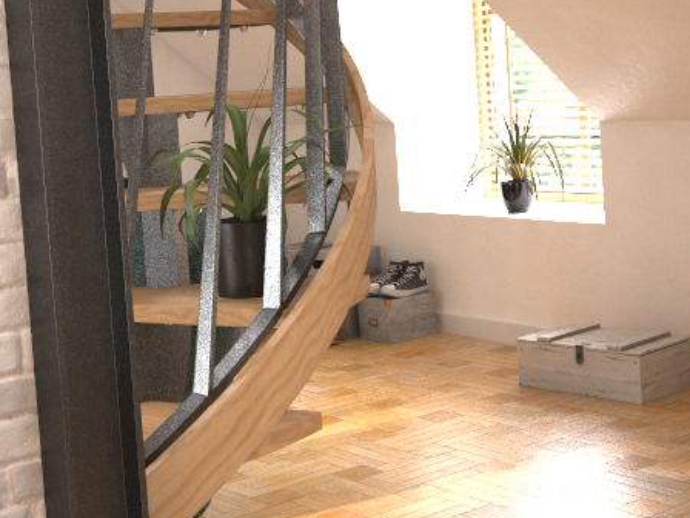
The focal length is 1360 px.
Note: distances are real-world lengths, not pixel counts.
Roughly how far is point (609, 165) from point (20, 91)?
4.17 metres

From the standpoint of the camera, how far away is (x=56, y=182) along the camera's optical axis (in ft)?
7.44

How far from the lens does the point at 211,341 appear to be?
272cm

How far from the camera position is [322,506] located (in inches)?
175

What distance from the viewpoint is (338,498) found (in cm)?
450

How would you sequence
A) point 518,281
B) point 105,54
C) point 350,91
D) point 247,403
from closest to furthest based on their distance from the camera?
point 105,54 → point 247,403 → point 350,91 → point 518,281

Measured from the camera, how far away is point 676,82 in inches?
213

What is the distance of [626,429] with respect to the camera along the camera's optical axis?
5028 millimetres

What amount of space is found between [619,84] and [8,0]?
3831 millimetres

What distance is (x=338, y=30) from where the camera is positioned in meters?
3.26

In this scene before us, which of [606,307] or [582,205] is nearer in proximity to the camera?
[606,307]

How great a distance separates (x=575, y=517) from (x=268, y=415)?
5.46 feet

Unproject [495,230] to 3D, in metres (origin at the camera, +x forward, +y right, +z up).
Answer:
(6.68, 0.74, 0.14)

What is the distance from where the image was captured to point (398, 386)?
5978 millimetres

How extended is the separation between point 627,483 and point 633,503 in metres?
0.20

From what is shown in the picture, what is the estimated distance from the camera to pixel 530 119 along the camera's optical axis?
6.78 meters

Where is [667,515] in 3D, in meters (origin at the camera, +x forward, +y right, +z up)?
(4.08, 0.96, -0.76)

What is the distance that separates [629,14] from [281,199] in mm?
2678

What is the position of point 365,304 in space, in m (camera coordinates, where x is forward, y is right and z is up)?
(6.99, 0.11, -0.23)

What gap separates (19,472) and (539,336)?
3.65m

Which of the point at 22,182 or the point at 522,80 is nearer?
the point at 22,182

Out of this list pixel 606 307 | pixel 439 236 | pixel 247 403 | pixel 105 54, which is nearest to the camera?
pixel 105 54

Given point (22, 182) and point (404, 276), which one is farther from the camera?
point (404, 276)
